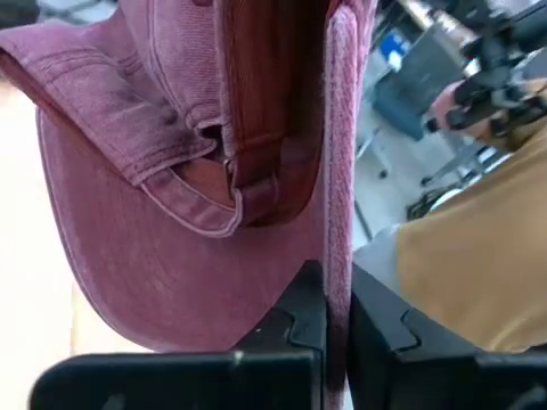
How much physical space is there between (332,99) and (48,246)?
538 mm

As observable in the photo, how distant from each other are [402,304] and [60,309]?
0.494 meters

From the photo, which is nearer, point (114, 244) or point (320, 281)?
point (320, 281)

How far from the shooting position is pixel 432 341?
0.196ft

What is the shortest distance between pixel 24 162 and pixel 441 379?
64.7 centimetres

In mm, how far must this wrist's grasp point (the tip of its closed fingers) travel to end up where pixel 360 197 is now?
3058

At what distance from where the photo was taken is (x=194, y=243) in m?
0.174

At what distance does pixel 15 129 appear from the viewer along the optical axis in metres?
0.581

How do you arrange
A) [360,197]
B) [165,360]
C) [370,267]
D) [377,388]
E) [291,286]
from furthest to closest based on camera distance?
[360,197]
[370,267]
[291,286]
[377,388]
[165,360]

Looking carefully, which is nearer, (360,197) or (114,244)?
(114,244)

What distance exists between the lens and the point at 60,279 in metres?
0.484

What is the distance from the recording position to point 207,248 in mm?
171

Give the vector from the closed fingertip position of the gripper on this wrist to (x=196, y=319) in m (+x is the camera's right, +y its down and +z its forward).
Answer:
(-0.052, 0.033, 0.064)

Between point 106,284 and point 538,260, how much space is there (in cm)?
67.8

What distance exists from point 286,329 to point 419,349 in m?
0.022

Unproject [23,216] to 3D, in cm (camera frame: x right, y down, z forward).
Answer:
(-33.3, 1.6, 50.6)

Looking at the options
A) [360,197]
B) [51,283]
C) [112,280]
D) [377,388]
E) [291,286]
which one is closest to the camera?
[377,388]

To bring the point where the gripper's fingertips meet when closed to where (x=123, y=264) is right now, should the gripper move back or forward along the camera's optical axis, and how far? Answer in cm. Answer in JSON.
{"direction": "forward", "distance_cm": 7.6}

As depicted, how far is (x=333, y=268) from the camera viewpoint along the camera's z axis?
0.253ft

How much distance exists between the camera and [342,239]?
75 millimetres

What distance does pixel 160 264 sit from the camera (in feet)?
0.596

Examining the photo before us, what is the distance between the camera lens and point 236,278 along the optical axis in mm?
165

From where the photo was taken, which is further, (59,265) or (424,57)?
(424,57)

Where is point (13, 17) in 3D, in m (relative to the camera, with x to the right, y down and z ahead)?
(-0.396, -0.286, 0.583)

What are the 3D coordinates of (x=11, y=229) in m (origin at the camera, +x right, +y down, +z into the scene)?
(-0.336, 0.032, 0.490)

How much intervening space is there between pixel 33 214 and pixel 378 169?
3.416 metres

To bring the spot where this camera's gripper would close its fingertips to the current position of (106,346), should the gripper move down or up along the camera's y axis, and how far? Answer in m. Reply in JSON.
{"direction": "down", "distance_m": 0.155}
